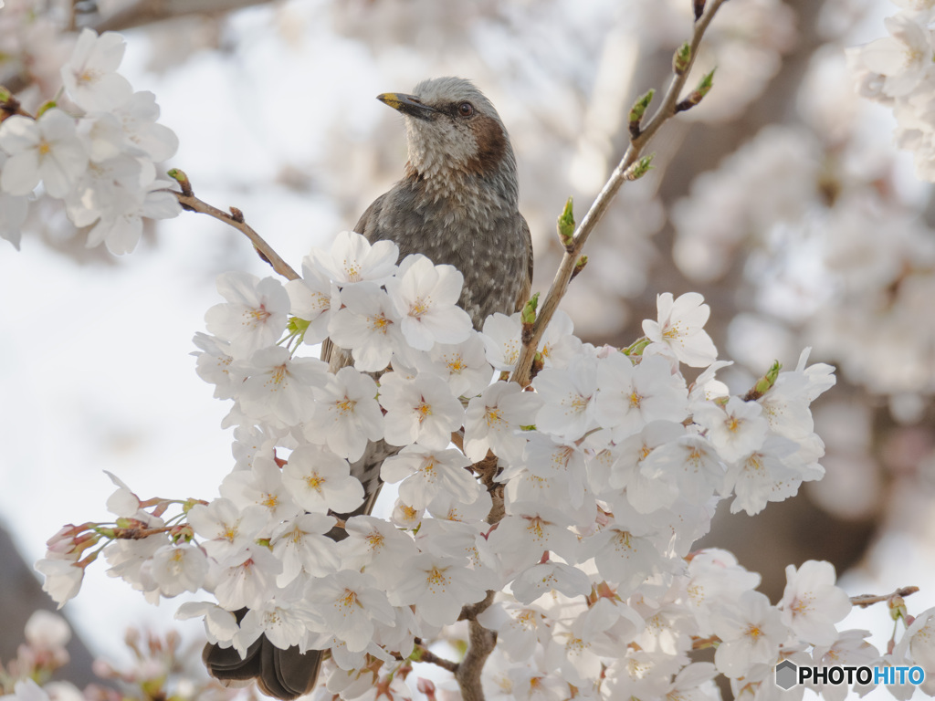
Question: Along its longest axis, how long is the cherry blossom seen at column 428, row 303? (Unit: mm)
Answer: about 33 millimetres

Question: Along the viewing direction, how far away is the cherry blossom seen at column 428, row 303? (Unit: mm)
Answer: about 439 millimetres

